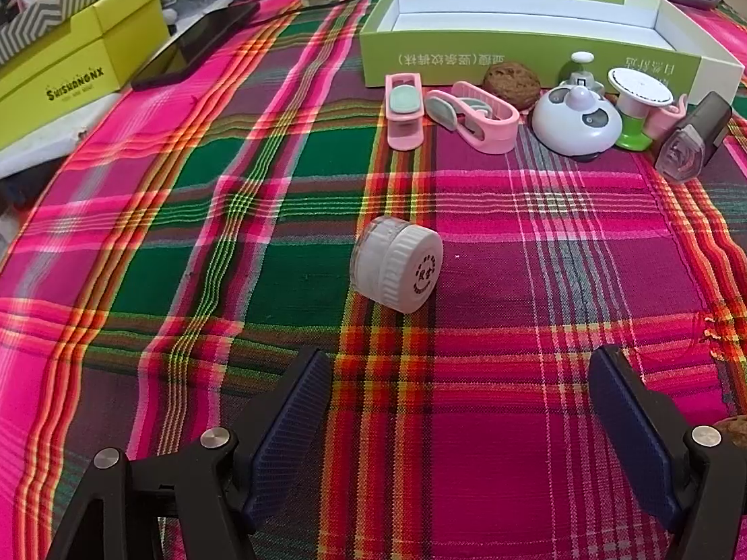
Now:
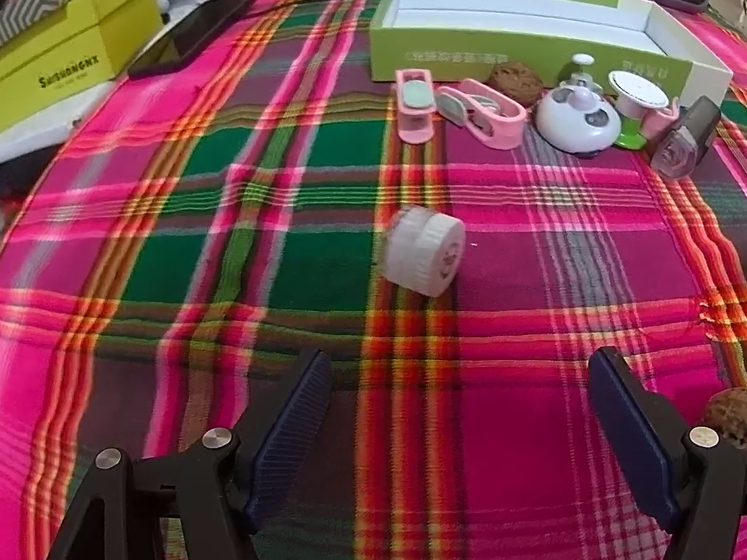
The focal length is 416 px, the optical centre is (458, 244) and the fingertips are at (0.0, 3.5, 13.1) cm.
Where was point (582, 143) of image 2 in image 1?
[580, 145]
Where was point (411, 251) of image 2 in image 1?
[381, 265]
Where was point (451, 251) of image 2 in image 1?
[426, 264]
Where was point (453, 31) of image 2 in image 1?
[446, 32]
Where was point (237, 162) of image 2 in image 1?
[226, 173]
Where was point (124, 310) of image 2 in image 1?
[113, 321]
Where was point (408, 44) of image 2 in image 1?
[400, 47]
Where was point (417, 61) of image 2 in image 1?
[410, 65]
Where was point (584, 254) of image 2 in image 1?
[577, 265]
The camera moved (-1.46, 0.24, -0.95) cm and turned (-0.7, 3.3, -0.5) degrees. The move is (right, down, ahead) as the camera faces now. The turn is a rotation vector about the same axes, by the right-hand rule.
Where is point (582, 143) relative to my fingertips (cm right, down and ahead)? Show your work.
Match in image 1: (580, 145)
Lens distortion: small
Corrected for the turn = (580, 145) rotated by (0.7, -3.3, 0.5) degrees = (556, 142)
Disparity in x = 556 - 582 = -26 px
Pixels from centre = 556 - 458 = 98 px
Depth = (focal length * move right - pixels from centre * move ahead) / disparity = (416 * (-1.46) - 98 * (-0.95)) / (-26) = (-607.36 - (-93.1)) / (-26) = -514.26 / (-26) = 19.8 cm
Right of the camera ≈ 6.2 cm
Down from the camera ≈ -5.1 cm
From the fingertips = (right, down, depth) - fingertips = (6.2, -5.1, 19.8) - (0.0, 3.5, 13.1) = (6.2, -8.6, 6.7) cm
Between the fingers? no
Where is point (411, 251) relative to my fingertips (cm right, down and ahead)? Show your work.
Match in image 1: (381, 265)
Lens distortion: small
Corrected for the turn = (381, 265) rotated by (0.7, -3.3, 0.5) degrees = (356, 259)
Disparity in x = 356 - 411 = -55 px
Pixels from centre = 356 - 458 = -102 px
Depth = (focal length * move right - pixels from centre * move ahead) / disparity = (416 * (-1.46) - (-102) * (-0.95)) / (-55) = (-607.36 - 96.9) / (-55) = -704.26 / (-55) = 12.8 cm
Right of the camera = (x - centre x) * depth / focal length = (411 - 458) * 12.8 / 416 = -1.4 cm
Down from the camera = (y - centre y) * depth / focal length = (251 - 244) * 12.8 / 416 = 0.2 cm
From the fingertips = (right, down, depth) - fingertips = (-1.4, 0.2, 12.8) - (0.0, 3.5, 13.1) = (-1.4, -3.3, -0.3) cm
Between the fingers? no
